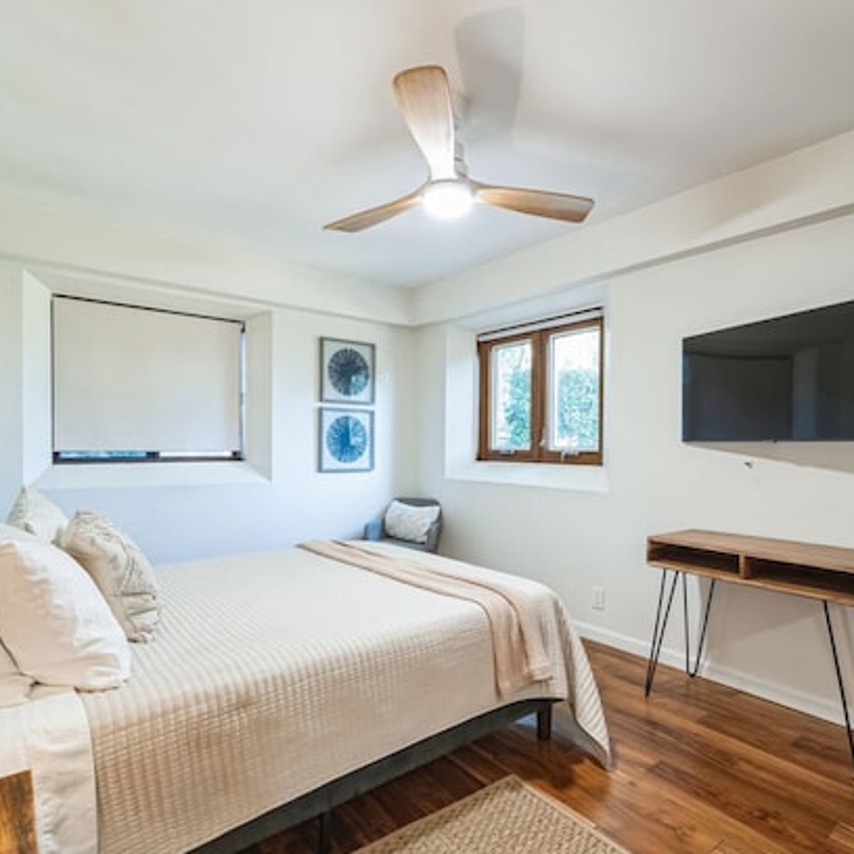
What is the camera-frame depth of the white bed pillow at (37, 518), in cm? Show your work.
Edges: (14, 501), (65, 527)
Physical span across the line of sight ~ 21.5 cm
Span in the image = sqrt((65 - 14)**2 + (527 - 501)**2) = 57 px
Focal length ~ 550 px
Depth = focal length * physical span / span in the image = 550 * 21.5 / 57 = 207.5 cm
